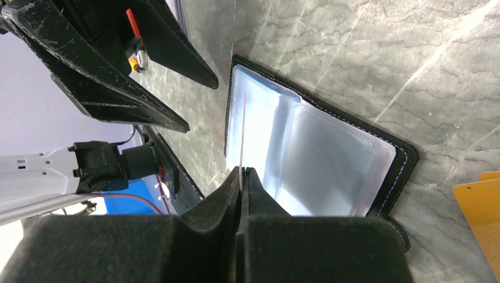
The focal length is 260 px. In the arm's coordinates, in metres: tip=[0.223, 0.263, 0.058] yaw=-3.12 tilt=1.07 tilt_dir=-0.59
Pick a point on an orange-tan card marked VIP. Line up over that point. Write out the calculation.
Orange-tan card marked VIP: at (476, 194)
Spot straight below the gripper: (295, 157)
Gap right in the picture ≈ 0.092 m
Gap up in the picture ≈ 0.016 m, after correcting for the viewing angle (in raw pixels, the point is below the landing spot)
Picture right, in the arm's axes = (cos(yaw), sin(yaw)) = (cos(-3.12), sin(-3.12)) = (-1.000, -0.022)
Picture up, in the arm's axes = (-sin(yaw), cos(yaw)) = (0.022, -1.000)
Move = gap right × picture right + gap up × picture up = 0.092 × (-1.000, -0.022) + 0.016 × (0.022, -1.000) = (-0.092, -0.018) m
Goal = tip + move = (0.223, 0.263) + (-0.092, -0.018) = (0.131, 0.245) m
Length of the move = √((-0.092)² + (-0.018)²) = 0.094 m
Already lined up (within 0.02 m)? 0.094 ≥ 0.02, so no
